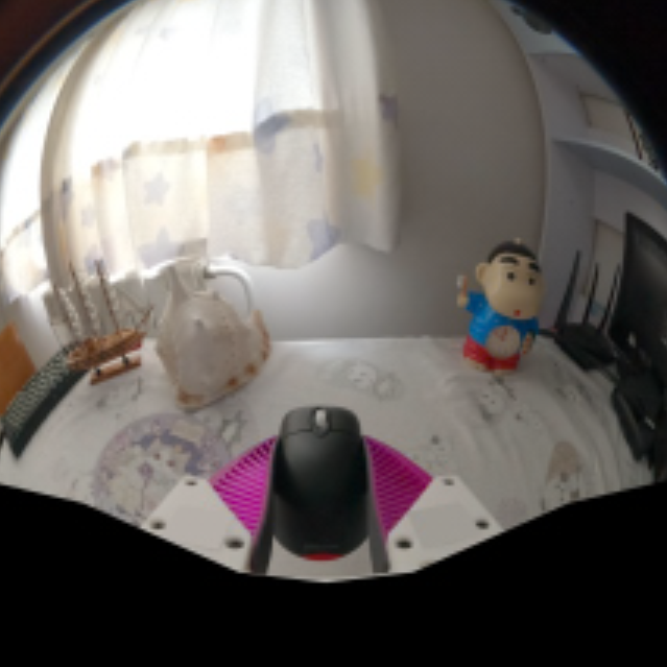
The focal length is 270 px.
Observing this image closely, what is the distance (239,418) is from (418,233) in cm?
57.3

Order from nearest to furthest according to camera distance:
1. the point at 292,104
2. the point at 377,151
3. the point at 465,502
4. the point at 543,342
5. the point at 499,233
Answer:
the point at 465,502
the point at 292,104
the point at 377,151
the point at 543,342
the point at 499,233

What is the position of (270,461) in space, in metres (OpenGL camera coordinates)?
(-0.029, -0.059, -0.115)

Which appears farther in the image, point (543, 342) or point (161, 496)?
point (543, 342)

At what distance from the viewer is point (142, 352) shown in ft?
1.563

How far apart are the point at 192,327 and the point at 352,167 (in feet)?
1.590

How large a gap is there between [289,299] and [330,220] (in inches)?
9.64

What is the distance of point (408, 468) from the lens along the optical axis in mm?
111

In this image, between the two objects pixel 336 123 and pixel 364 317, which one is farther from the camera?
pixel 364 317

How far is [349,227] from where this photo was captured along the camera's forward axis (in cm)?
62.1

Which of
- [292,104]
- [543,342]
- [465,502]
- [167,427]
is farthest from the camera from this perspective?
[543,342]

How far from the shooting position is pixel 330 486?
0.356ft

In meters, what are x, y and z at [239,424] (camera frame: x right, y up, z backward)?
(-0.129, -0.125, -0.348)

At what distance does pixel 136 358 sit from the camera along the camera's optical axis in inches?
17.45

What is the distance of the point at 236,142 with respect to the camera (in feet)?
1.448

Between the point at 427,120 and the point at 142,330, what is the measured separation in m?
0.780

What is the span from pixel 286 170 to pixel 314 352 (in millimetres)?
346

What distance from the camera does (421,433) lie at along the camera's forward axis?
336 millimetres

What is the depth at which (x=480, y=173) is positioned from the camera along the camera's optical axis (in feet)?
1.743

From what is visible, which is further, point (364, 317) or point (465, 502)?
point (364, 317)

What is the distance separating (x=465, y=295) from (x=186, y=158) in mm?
711

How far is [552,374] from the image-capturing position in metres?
0.410

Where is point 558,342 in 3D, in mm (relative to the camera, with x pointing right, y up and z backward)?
(534, -22, -477)
